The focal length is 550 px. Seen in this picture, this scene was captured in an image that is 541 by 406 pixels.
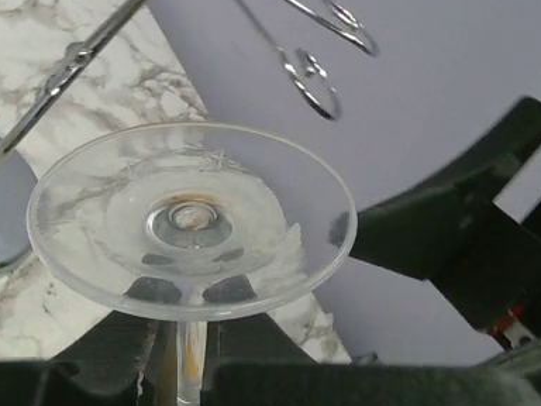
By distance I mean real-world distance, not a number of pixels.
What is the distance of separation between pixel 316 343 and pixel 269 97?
35.0 cm

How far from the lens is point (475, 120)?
68.7cm

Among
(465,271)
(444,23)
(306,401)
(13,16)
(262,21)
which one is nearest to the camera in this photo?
(306,401)

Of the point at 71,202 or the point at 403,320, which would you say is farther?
the point at 403,320

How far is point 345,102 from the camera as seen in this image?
75.8 cm

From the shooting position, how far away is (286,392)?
1.28 inches

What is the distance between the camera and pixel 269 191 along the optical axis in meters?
0.135

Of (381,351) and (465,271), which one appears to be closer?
(465,271)

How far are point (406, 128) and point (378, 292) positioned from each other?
236mm

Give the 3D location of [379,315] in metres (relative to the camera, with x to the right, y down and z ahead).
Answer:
(0.155, 0.161, 0.812)

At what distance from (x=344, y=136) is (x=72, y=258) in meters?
0.687

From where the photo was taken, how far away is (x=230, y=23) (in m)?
0.808

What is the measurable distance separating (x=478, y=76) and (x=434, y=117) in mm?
69

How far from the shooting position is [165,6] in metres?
0.843

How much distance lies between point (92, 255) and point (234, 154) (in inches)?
1.89

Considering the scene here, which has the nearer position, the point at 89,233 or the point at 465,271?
the point at 89,233

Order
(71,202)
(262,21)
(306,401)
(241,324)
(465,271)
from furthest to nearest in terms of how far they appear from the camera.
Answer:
(262,21) > (465,271) > (71,202) > (241,324) > (306,401)

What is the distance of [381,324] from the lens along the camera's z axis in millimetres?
814

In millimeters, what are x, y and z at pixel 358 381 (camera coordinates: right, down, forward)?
(5, 11, 33)

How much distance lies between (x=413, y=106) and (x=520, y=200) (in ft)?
0.561

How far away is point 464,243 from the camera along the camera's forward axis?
272mm

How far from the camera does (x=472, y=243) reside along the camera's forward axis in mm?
270

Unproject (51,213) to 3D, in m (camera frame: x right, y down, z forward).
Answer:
(-0.047, 0.002, 0.115)
